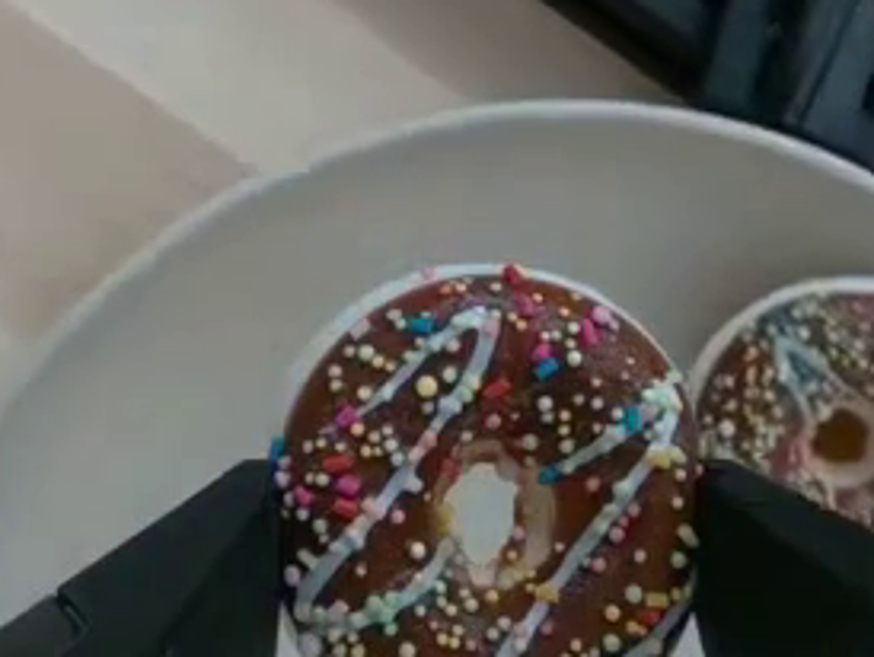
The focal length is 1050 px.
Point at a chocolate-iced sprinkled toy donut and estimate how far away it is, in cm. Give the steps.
Location: (486, 371)
Edges: (279, 510), (687, 510)
Span in the image = 687 - 279 = 408 px
Actual span ~ 3.8 cm
Depth = focal length * actual span / span in the image = 1050 * 3.8 / 408 = 9.8 cm
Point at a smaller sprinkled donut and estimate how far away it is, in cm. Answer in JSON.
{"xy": [846, 387], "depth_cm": 15.4}
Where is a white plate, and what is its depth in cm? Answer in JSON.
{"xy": [661, 202], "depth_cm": 15.5}
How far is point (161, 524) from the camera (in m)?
0.09
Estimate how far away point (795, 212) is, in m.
0.15
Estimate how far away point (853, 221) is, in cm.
15.3
